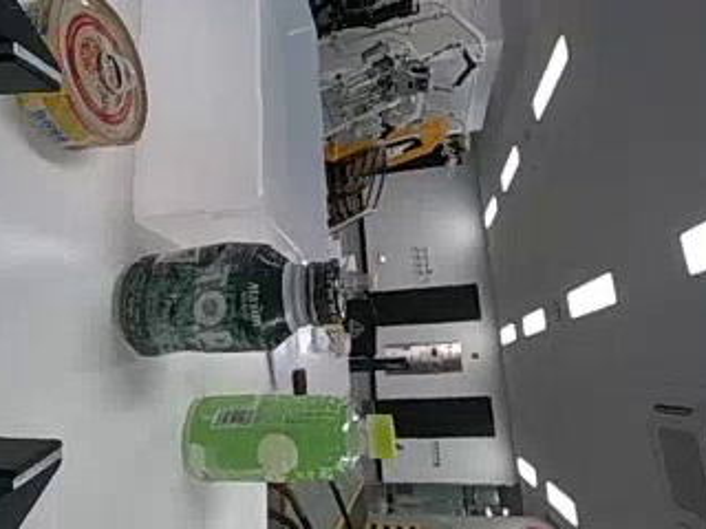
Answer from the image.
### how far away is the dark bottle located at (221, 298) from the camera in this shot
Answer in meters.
0.271 meters

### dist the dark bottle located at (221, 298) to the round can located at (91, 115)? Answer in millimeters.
115 millimeters

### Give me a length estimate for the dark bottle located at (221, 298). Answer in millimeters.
134 millimeters

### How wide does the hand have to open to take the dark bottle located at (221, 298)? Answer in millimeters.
64 millimeters

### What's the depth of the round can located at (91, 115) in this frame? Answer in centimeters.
23.3 centimeters

